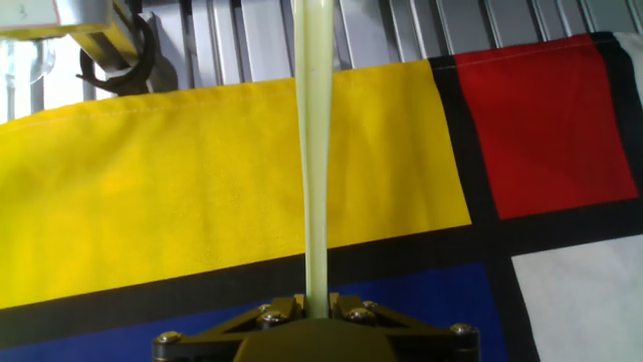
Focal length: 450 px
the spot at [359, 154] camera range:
332 mm
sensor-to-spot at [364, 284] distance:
311 mm
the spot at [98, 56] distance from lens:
290 mm
